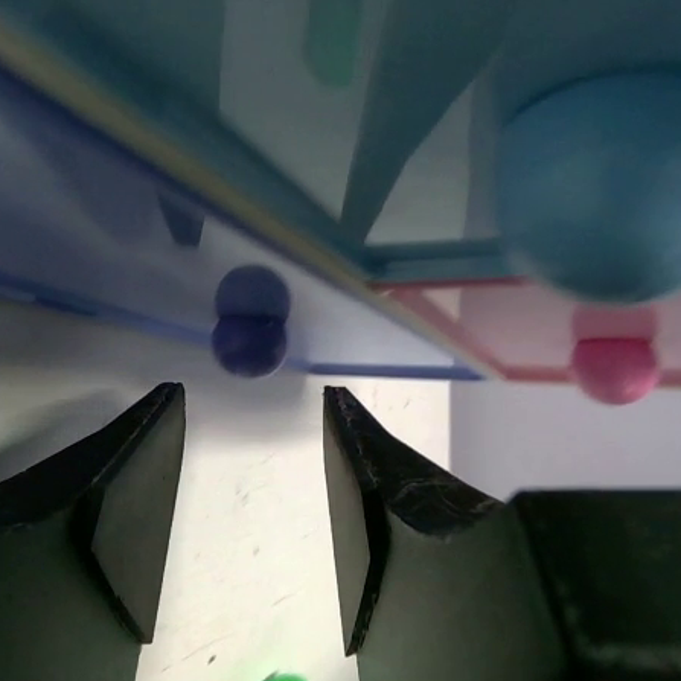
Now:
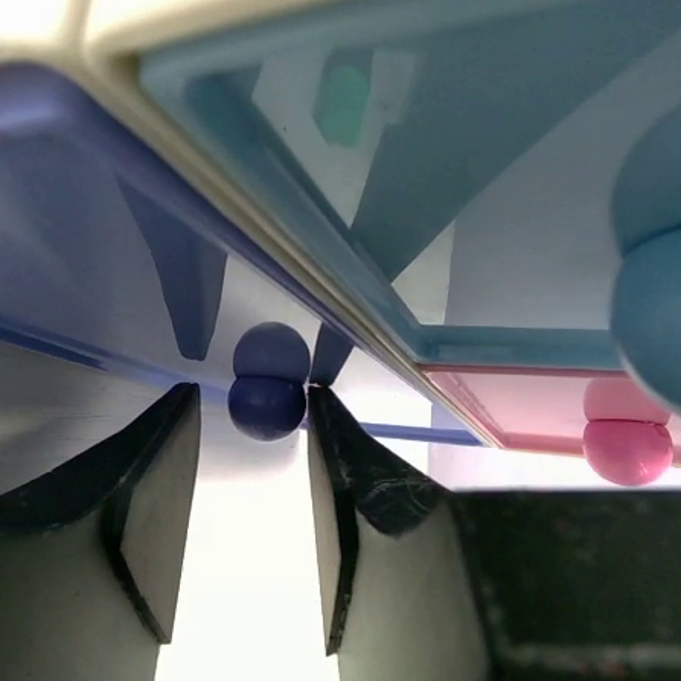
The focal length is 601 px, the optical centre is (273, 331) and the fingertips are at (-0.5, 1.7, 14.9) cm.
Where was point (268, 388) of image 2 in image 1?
[253, 331]
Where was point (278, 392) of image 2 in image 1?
[262, 334]
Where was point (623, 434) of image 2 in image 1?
[610, 355]
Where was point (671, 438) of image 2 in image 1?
[658, 356]
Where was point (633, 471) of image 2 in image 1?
[619, 391]
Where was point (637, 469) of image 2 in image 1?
[623, 389]
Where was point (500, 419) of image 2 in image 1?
[490, 352]
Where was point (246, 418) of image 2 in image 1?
[233, 361]
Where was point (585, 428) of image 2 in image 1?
[573, 351]
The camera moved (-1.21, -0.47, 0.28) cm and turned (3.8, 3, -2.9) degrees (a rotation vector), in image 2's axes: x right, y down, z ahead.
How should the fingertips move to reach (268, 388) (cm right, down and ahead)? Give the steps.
In image 1: (253, 331)
Lens distortion: small
Without the rotation = (253, 331) rotated by (-3.8, -3, 2.9) degrees = (220, 369)
Disparity in x = 220 - 268 = -48 px
Pixels from centre = 220 - 273 = -53 px
Depth = (focal length * move right - pixels from centre * move ahead) / disparity = (601 * (-1.21) - (-53) * 0.28) / (-48) = (-727.21 - (-14.84)) / (-48) = -712.37 / (-48) = 14.8 cm
Right of the camera = (x - centre x) * depth / focal length = (268 - 273) * 14.8 / 601 = -0.1 cm
Down from the camera = (y - centre y) * depth / focal length = (388 - 331) * 14.8 / 601 = 1.4 cm
Offset = (right, down, depth) - fingertips = (-0.1, 1.4, 14.8) - (-0.5, 1.7, 14.9) = (0.4, -0.3, -0.1) cm
Between the fingers? yes
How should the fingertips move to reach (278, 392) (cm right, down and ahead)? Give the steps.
In image 1: (262, 334)
Lens distortion: small
Without the rotation = (262, 334) rotated by (-3.8, -3, 2.9) degrees = (229, 373)
Disparity in x = 229 - 278 = -49 px
Pixels from centre = 229 - 273 = -44 px
Depth = (focal length * move right - pixels from centre * move ahead) / disparity = (601 * (-1.21) - (-44) * 0.28) / (-49) = (-727.21 - (-12.32)) / (-49) = -714.89 / (-49) = 14.6 cm
Right of the camera = (x - centre x) * depth / focal length = (278 - 273) * 14.6 / 601 = 0.1 cm
Down from the camera = (y - centre y) * depth / focal length = (392 - 331) * 14.6 / 601 = 1.5 cm
Offset = (right, down, depth) - fingertips = (0.1, 1.5, 14.6) - (-0.5, 1.7, 14.9) = (0.6, -0.2, -0.3) cm
Between the fingers? yes
